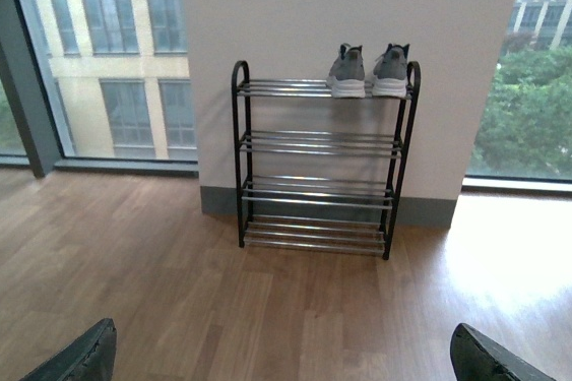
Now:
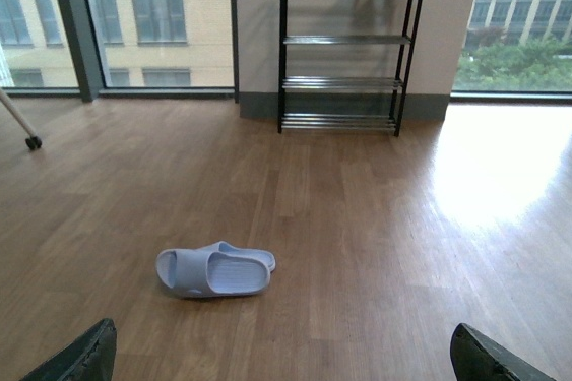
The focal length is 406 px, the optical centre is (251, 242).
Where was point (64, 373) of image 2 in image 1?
on the gripper
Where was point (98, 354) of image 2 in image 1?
on the gripper
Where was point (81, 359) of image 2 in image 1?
on the gripper
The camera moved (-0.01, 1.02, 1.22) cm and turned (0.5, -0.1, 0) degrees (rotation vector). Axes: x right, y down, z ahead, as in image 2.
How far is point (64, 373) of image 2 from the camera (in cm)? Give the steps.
Same point in image 1: it moves with the camera, so can't triangulate
Estimated depth ~ 7.6 cm
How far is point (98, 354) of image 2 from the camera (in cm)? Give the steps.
Same point in image 1: it moves with the camera, so can't triangulate
Estimated depth ~ 8.6 cm
